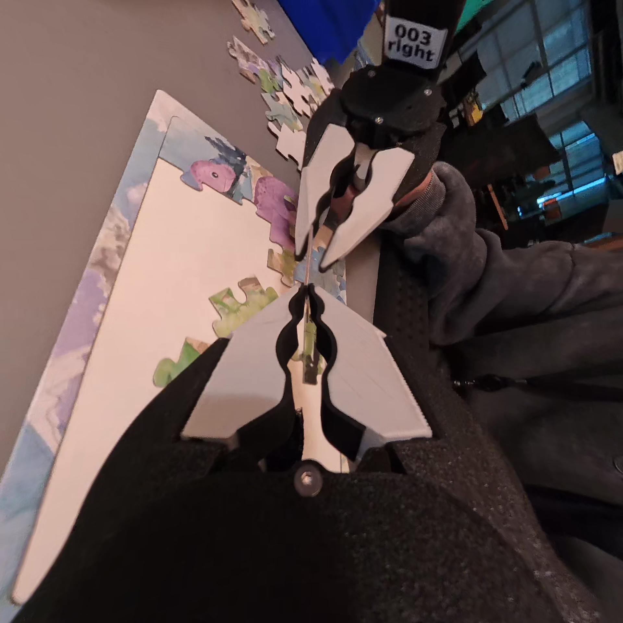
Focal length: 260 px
Which one is closer to the lens, point (x=535, y=3) or point (x=548, y=94), in this image?
point (x=535, y=3)
From the camera's point of view, is point (x=506, y=218) or point (x=257, y=37) farther away?
point (x=506, y=218)
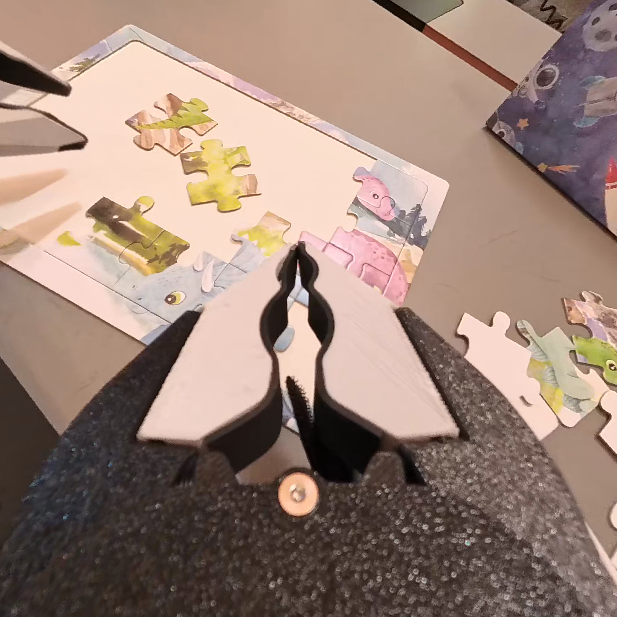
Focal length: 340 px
Which one is closer to the lens, point (x=122, y=514) or point (x=248, y=474), in this image?
point (x=122, y=514)
From the camera's point of view, is point (x=128, y=434) or point (x=53, y=185) farther away?
point (x=53, y=185)
